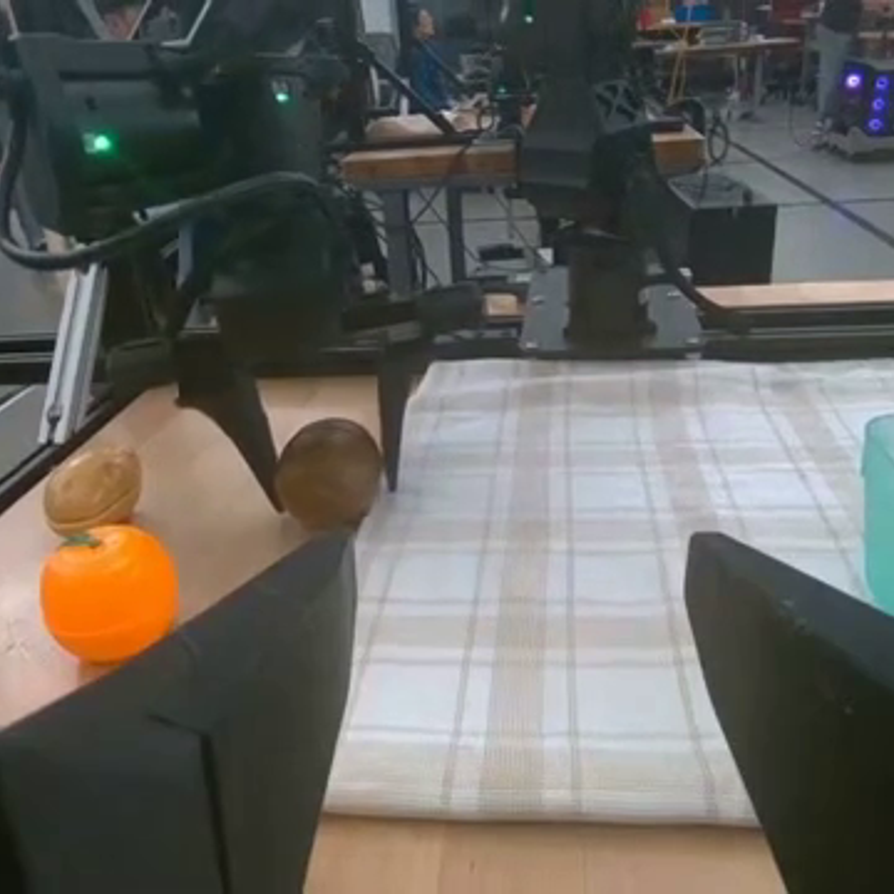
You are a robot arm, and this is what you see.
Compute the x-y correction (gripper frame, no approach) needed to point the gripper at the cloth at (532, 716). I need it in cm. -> 1.7 centimetres right / 13.4 centimetres down
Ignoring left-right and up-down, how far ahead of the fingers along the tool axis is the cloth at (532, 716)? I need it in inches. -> approx. 5.3 inches
